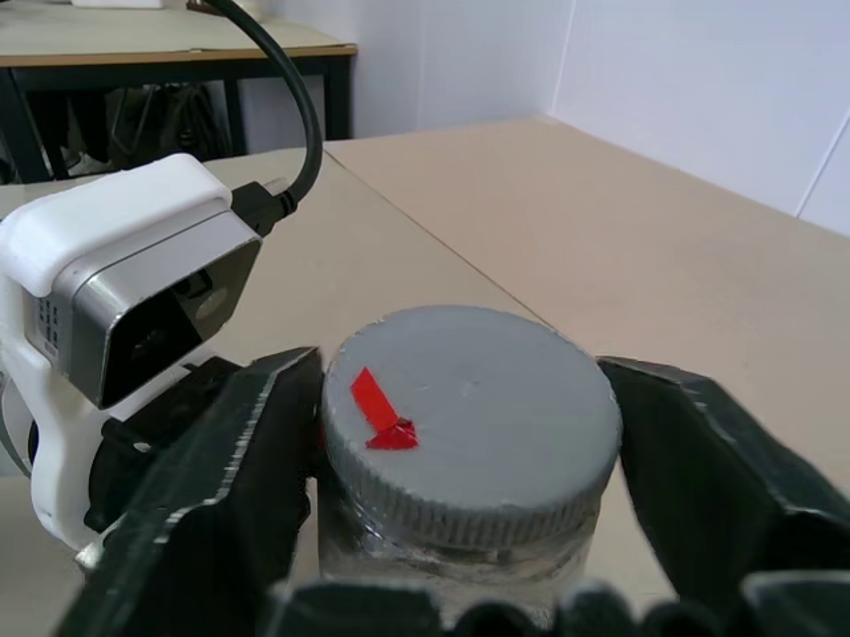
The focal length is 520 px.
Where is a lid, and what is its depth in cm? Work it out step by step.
Location: (472, 424)
Edge pixels: (323, 417), (618, 438)
Size in pixels = √((618 - 323)² + (438 - 417)²) = 296 px
True size ≈ 4.4 cm
Distance from the camera = focal length · true size / size in pixels = 520 · 4.4 / 296 = 7.7 cm
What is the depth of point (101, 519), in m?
0.154
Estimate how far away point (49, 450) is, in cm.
14.6
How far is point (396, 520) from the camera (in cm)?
7.0
